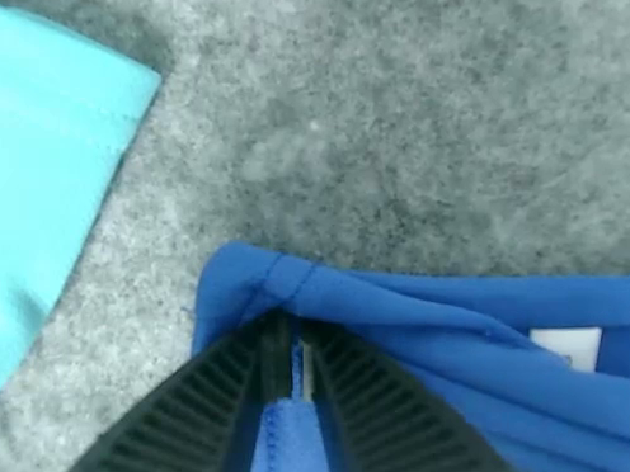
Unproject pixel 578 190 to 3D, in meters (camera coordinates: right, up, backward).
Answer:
(0.055, 0.009, -0.119)

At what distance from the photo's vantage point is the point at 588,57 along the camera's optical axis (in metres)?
0.113

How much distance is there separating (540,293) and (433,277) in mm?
22

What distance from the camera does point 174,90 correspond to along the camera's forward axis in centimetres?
11.6

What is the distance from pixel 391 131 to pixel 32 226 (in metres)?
0.073

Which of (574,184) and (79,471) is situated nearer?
(79,471)

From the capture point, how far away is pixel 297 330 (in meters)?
0.119

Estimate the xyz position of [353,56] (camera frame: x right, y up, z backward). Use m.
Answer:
(0.008, 0.036, -0.114)

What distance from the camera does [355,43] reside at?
0.373ft

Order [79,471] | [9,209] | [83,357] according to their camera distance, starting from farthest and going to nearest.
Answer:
[83,357], [9,209], [79,471]

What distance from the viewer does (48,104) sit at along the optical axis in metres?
0.107

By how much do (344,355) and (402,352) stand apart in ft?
0.055

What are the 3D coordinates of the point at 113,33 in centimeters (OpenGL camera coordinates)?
(-4.0, 4.0, -11.4)

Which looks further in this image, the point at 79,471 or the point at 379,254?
the point at 379,254

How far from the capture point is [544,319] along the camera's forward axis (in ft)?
0.386

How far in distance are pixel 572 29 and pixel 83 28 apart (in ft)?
0.316

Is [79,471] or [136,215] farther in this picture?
[136,215]

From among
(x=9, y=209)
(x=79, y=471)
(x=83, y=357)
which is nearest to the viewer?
(x=79, y=471)

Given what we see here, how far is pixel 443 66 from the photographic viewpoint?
11.4 centimetres

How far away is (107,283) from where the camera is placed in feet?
0.413

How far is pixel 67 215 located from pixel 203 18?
1.83 inches

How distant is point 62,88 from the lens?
0.348 ft

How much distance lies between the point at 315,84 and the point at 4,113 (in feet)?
0.192
